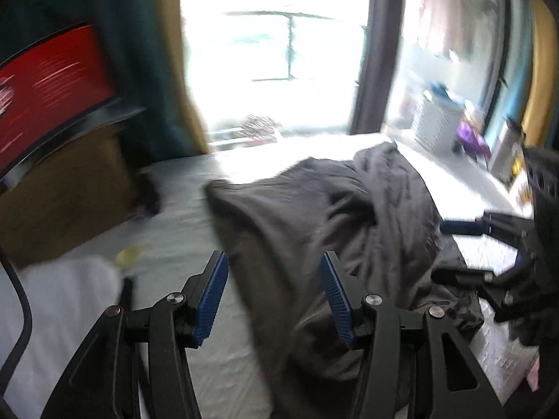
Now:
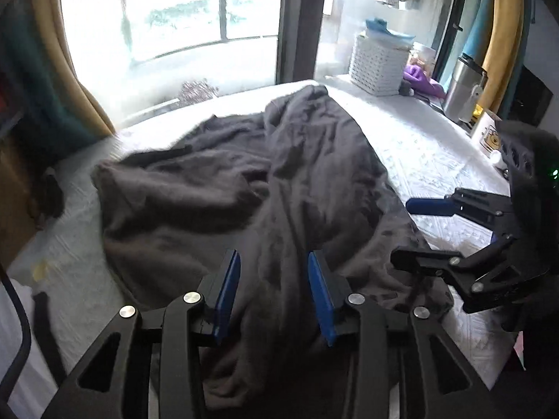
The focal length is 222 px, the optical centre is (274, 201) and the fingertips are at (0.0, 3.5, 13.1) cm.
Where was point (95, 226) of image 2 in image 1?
[201, 231]
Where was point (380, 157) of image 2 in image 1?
[437, 207]
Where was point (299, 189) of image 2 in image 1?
[389, 224]
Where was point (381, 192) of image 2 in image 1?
[438, 235]
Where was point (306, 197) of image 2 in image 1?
[393, 231]
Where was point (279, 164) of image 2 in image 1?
[374, 202]
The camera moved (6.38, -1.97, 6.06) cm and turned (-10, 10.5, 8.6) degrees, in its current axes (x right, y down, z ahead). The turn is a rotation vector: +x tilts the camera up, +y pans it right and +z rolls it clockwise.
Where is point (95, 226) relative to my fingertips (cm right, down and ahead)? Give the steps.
Match in image 1: (201, 231)
Lens distortion: too large to triangulate
Depth by eye ≈ 18.1 cm
Right of the camera ≈ -19.5 cm
Down from the camera ≈ 2.8 cm
From the fingertips = (right, down, depth) - fingertips = (-19.5, 2.8, 18.1) - (0.0, 3.5, 13.1) = (-19.5, -0.7, 5.0) cm
Between the fingers? no
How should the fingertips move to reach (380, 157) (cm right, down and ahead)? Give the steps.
Match in image 1: (437, 207)
Lens distortion: too large to triangulate
Depth by eye ≈ 26.7 cm
Right of the camera ≈ 14.0 cm
Down from the camera ≈ -5.8 cm
From the fingertips = (right, down, depth) - fingertips = (14.0, -5.8, 26.7) - (0.0, 3.5, 13.1) = (14.0, -9.3, 13.6) cm
Between the fingers? no
